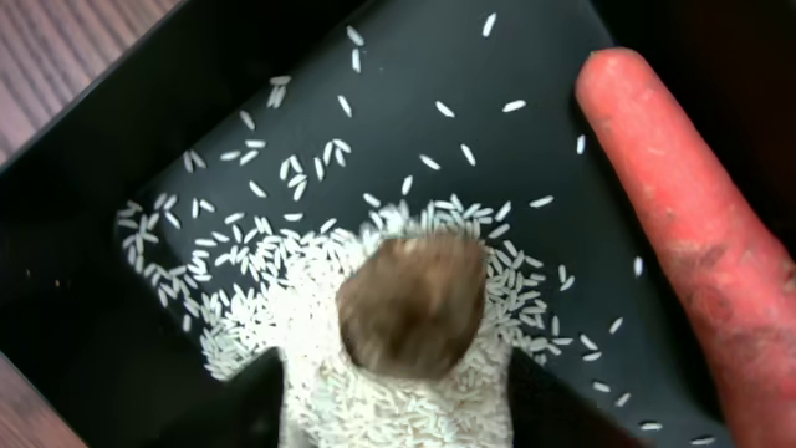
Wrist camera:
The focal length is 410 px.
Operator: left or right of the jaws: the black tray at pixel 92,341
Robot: Left.
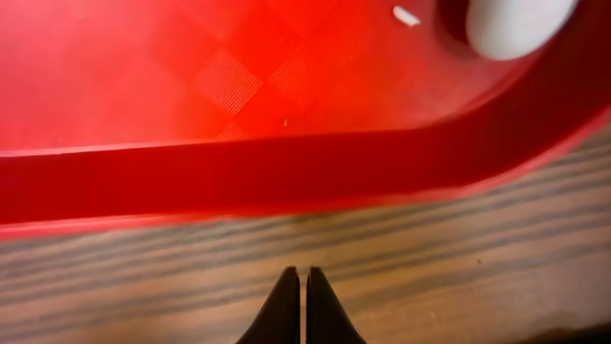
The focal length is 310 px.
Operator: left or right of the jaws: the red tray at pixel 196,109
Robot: Left.
